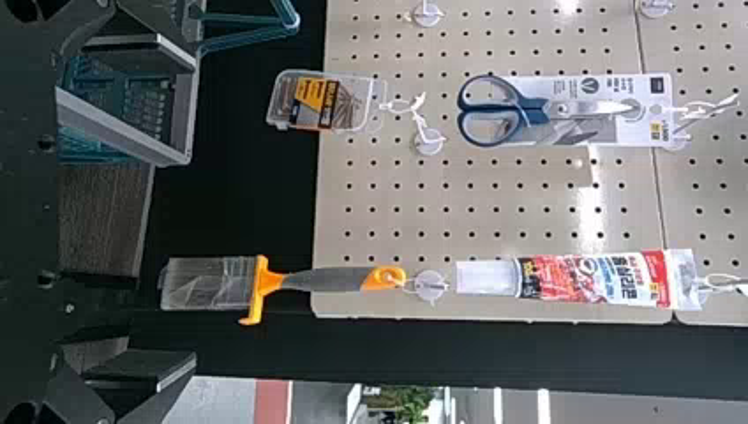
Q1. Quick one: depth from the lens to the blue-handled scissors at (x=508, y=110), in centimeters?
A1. 38.2 cm

